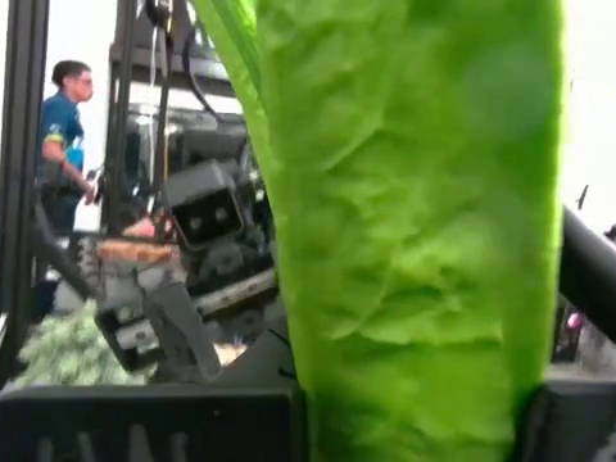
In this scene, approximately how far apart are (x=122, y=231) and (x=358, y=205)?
6.054ft

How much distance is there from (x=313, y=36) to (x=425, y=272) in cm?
3.8

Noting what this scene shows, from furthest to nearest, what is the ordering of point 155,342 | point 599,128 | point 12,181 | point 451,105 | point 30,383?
point 599,128
point 12,181
point 30,383
point 155,342
point 451,105

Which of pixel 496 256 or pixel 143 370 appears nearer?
pixel 496 256

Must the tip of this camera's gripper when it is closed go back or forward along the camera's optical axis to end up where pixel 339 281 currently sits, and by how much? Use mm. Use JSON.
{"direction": "back", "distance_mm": 46}

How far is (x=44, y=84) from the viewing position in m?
0.57

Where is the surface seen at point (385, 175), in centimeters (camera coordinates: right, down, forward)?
(1.1, -0.8, 6.0)

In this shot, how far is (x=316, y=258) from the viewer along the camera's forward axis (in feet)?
0.21

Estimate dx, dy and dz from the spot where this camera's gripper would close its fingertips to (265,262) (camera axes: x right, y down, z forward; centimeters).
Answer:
(-4.2, 0.4, 18.2)

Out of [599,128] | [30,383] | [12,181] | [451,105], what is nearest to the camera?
[451,105]

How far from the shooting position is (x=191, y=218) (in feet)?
0.89

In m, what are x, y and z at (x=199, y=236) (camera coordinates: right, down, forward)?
(-0.071, 0.004, 0.277)

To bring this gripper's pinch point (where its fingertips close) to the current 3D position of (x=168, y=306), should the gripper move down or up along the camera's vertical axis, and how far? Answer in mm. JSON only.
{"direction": "down", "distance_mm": 28}

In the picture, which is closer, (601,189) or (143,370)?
(143,370)

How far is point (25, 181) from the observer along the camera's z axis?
1.846 ft

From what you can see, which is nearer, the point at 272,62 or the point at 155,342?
the point at 272,62

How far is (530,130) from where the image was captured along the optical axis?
0.184ft

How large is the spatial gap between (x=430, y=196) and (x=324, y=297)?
0.071 ft

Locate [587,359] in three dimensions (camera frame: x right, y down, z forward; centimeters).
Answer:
(214.4, 99.0, 314.7)

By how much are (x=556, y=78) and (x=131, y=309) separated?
27.7 centimetres

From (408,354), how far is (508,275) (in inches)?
0.74

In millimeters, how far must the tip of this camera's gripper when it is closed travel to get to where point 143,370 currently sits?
222

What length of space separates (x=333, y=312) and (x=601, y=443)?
0.118 ft

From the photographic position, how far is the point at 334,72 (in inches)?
2.32

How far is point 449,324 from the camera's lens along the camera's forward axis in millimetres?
62

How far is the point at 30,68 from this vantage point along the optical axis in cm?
55.0

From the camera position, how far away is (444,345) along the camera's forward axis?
62 mm
